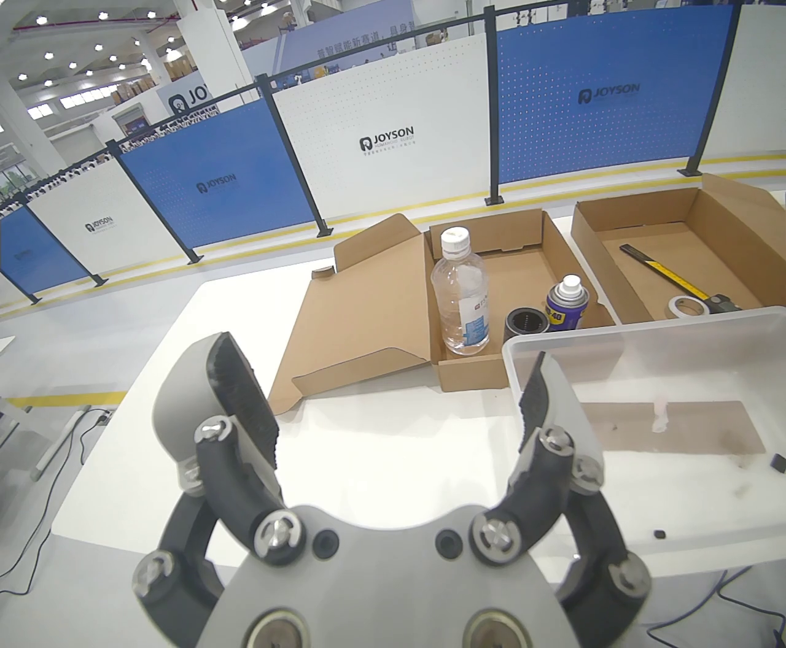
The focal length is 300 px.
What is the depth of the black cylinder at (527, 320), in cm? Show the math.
Actual span ≈ 5.4 cm
Edges: (504, 326), (547, 316)
Apparent span = sqrt((547 - 504)^2 + (326 - 316)^2) = 44 px
Depth = focal length * actual span / apparent span = 300 * 5.4 / 44 = 36.8 cm
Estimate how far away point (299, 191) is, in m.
2.481
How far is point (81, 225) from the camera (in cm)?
288.5
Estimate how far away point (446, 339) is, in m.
0.432
